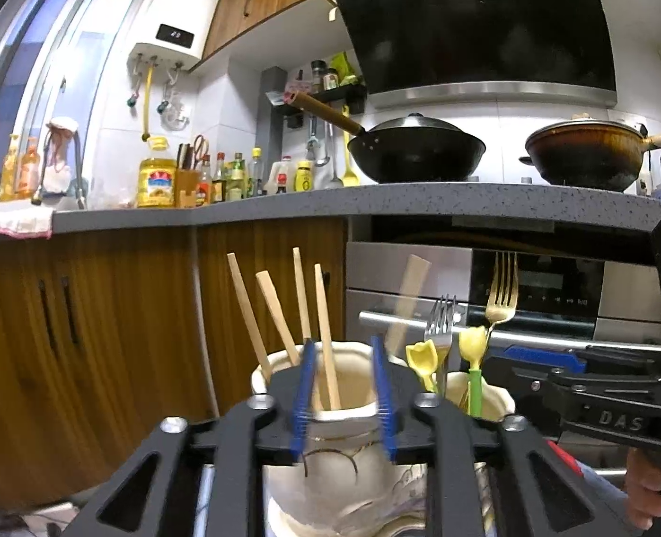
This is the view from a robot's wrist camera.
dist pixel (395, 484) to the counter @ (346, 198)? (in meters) Looks like 0.378 m.
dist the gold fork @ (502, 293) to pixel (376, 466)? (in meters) Looks like 0.175 m.
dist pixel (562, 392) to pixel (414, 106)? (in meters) Looks like 1.064 m.
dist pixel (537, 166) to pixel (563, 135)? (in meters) Looks like 0.139 m.
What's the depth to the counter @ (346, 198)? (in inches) It's about 16.9 in away.
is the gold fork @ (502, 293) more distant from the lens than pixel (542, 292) no
